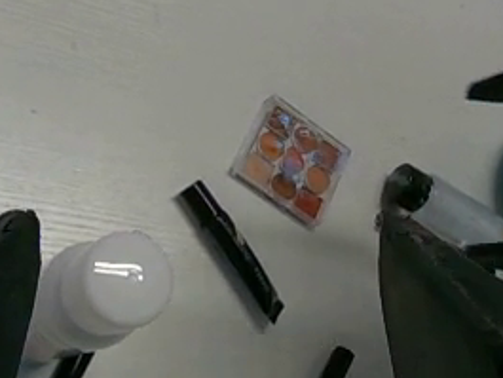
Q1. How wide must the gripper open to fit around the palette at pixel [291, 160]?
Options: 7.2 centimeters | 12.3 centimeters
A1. 7.2 centimeters

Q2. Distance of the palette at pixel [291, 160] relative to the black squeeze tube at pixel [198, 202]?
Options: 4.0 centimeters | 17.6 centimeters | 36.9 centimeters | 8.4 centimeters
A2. 8.4 centimeters

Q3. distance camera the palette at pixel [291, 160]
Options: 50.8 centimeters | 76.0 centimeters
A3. 50.8 centimeters

